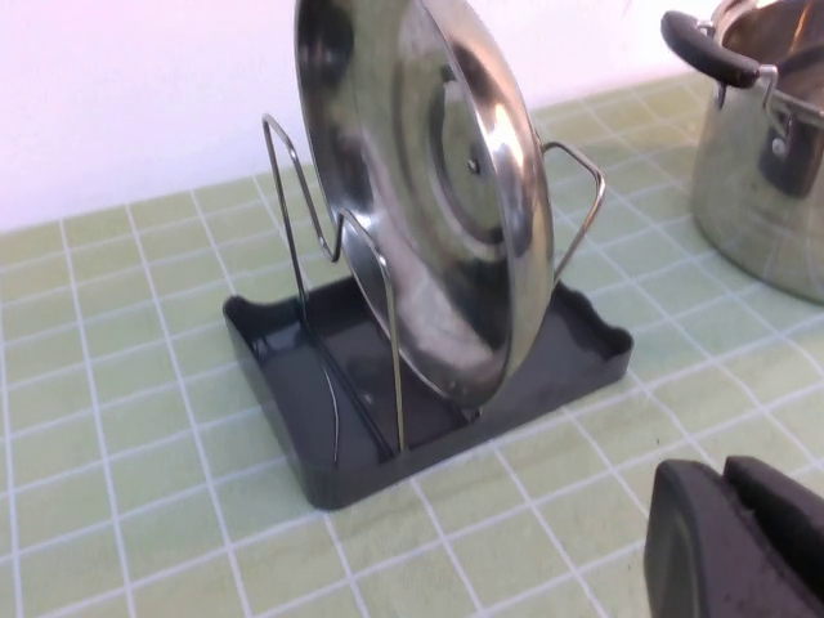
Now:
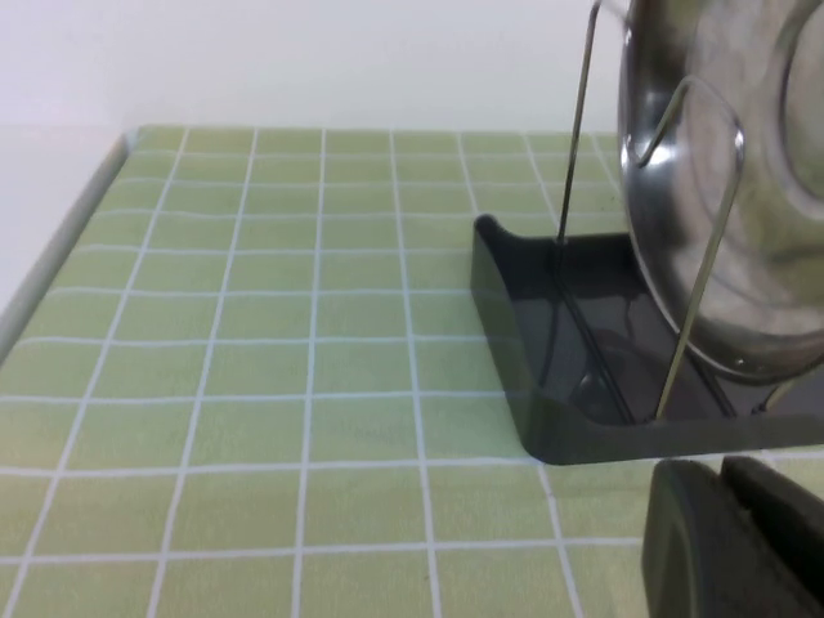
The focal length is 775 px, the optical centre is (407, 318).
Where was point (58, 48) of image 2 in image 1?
out of view
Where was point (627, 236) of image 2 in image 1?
[354, 278]
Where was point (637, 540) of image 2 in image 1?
[409, 554]
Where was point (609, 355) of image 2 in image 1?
[364, 391]
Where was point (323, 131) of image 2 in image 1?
[61, 223]
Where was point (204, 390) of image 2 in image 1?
[18, 545]
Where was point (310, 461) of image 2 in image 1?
[132, 581]
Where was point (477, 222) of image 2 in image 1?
[225, 305]
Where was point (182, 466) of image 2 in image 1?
out of view
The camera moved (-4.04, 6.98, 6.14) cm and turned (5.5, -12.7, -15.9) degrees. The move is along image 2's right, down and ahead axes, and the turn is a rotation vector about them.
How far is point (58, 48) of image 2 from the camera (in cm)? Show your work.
Match in image 1: out of view, so can't triangulate
Estimated depth ≈ 51.0 cm
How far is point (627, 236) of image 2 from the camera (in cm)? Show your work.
Match in image 1: (354, 278)
Lens distortion: small
Without the rotation = (354, 278) rotated by (-5.5, 12.7, 15.9) degrees = (527, 363)
Shift in y = 363 - 236 = 127 px
Pixels from centre = 363 - 318 = 45 px
Depth = (focal length · move down - pixels from centre · move ahead) / shift = (775 · 6.98 - 45 · 6.14) / 127 = (5409.5 - 276.3) / 127 = 5133.2 / 127 = 40.4 cm
